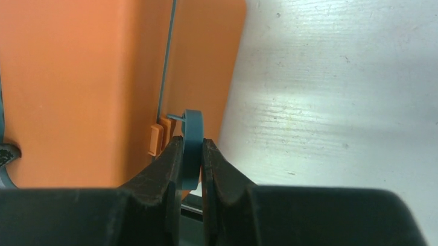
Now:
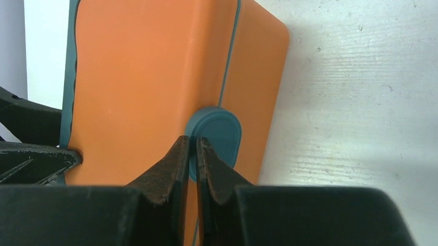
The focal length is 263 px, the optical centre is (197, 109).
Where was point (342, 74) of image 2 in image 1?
[301, 43]
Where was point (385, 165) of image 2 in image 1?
[337, 136]
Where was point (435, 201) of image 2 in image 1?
[377, 168]
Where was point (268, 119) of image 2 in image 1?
[225, 91]
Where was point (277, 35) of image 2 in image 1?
[231, 2]
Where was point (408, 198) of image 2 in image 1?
[355, 166]
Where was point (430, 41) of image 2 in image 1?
[389, 9]
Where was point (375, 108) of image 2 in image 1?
[331, 80]
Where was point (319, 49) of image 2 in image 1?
[278, 14]
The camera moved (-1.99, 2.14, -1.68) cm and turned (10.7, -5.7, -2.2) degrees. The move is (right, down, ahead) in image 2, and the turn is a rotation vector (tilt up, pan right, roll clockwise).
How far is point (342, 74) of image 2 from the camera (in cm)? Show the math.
Match in image 1: (301, 43)
Lens distortion: small
Without the rotation = (301, 43) rotated by (-10.7, 5.7, 2.2) degrees = (331, 96)
Parallax in y = 96 - 74 = 22 px
Pixels from centre = 96 - 109 = -13 px
Depth = (focal length * move down - pixels from centre * move ahead) / parallax = (263 * 2.14 - (-13) * (-1.68)) / 22 = (562.82 - 21.84) / 22 = 540.98 / 22 = 24.6 cm
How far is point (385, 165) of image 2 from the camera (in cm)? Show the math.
Match in image 1: (337, 136)
Lens distortion: small
Without the rotation = (337, 136) rotated by (-10.7, 5.7, 2.2) degrees = (377, 197)
Parallax in y = 197 - 165 = 32 px
Pixels from centre = 197 - 109 = 88 px
Depth = (focal length * move down - pixels from centre * move ahead) / parallax = (263 * 2.14 - 88 * (-1.68)) / 32 = (562.82 - (-147.84)) / 32 = 710.66 / 32 = 22.2 cm
